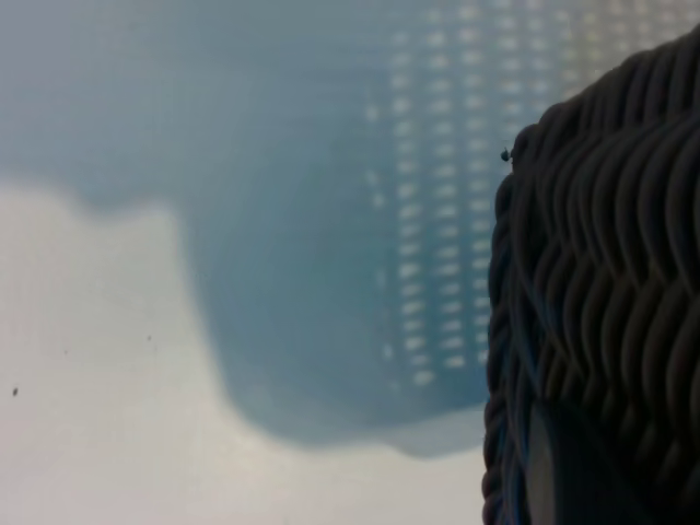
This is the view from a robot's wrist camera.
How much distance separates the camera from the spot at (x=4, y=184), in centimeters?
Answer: 20 cm.
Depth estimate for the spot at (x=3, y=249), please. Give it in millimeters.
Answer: 203 mm.
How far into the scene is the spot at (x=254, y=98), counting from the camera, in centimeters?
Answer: 22 cm.
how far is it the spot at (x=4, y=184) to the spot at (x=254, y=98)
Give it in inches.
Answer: 4 in.
